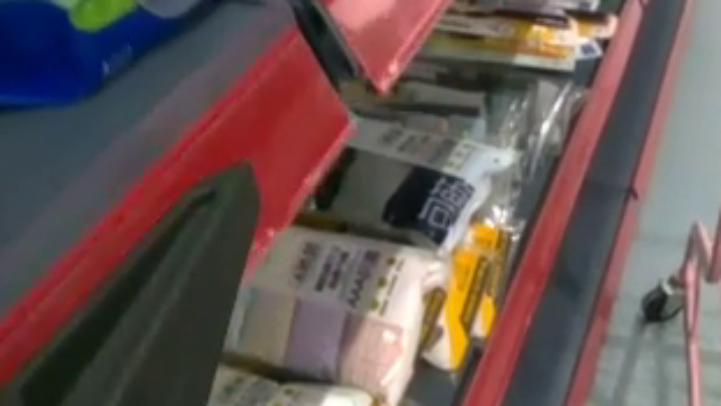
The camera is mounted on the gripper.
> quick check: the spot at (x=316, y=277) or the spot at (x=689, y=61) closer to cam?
spot at (x=316, y=277)
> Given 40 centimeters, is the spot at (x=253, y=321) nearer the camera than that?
No
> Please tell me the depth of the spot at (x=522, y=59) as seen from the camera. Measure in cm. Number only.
92.8
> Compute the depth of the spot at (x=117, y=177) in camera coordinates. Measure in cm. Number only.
19.5
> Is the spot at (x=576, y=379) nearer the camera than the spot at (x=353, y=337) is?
No
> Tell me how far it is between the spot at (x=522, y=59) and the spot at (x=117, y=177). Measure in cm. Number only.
79.4
